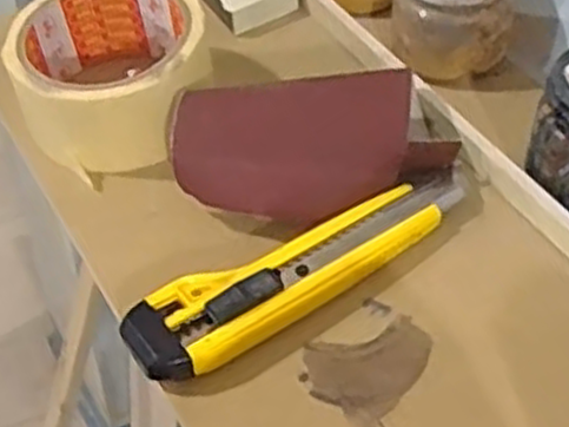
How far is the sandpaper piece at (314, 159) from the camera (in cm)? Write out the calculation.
Opposite edges: (173, 174), (459, 144)
Actual span across the line of sight ≈ 12.7 cm
Span in pixels = √((459 - 173)² + (174 - 144)²) = 288 px
Focal length ≈ 880 px
Distance = focal length · actual span / span in pixels = 880 · 12.7 / 288 = 38.8 cm
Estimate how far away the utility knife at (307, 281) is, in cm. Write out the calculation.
Opposite edges: (131, 356), (466, 188)
Actual span across the line of sight ≈ 15.5 cm
Span in pixels = √((466 - 131)² + (356 - 188)²) = 375 px
Distance = focal length · actual span / span in pixels = 880 · 15.5 / 375 = 36.4 cm
